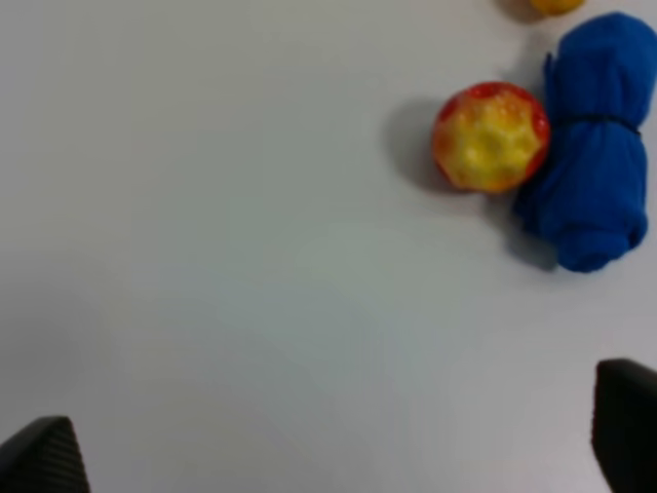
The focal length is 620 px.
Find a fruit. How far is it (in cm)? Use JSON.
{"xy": [490, 138], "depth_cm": 35.8}
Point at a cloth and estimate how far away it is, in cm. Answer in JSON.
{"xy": [594, 184], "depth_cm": 36.5}
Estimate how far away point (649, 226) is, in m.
0.418
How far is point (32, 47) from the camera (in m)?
0.415
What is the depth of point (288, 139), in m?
0.413
